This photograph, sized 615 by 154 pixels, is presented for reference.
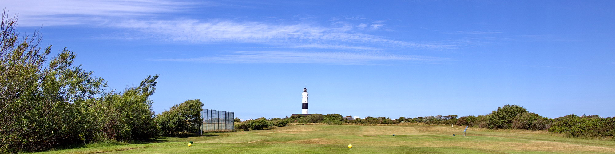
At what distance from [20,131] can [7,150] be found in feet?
4.07

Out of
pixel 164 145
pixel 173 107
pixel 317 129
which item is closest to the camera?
pixel 164 145

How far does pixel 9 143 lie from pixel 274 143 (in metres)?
17.0

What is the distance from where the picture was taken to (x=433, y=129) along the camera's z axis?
73500mm

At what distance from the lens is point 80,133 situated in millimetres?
23844

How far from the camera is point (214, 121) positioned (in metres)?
54.4

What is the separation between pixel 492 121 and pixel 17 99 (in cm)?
6320

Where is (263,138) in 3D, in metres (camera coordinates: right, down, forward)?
(-4.47, 6.26, 40.12)

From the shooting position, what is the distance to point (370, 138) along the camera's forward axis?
4212 centimetres

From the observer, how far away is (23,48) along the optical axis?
2031cm

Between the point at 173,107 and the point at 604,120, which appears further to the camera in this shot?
the point at 173,107

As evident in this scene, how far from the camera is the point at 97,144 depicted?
82.3ft

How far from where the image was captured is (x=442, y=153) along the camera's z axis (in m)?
22.1

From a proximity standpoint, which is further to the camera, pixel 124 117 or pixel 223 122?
pixel 223 122

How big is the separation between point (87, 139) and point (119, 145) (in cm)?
203

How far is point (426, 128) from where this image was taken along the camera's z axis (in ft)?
253

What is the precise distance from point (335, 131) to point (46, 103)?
2095 inches

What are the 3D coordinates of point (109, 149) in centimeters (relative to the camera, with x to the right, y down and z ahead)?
(-1090, 397, 2164)

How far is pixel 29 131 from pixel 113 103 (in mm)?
8563

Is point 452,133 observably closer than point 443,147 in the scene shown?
No

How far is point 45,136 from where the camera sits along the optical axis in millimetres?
21125

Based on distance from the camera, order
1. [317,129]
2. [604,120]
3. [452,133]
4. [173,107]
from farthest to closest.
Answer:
1. [317,129]
2. [452,133]
3. [173,107]
4. [604,120]

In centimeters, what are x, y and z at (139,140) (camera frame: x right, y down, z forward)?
(-1391, 525, 3247)
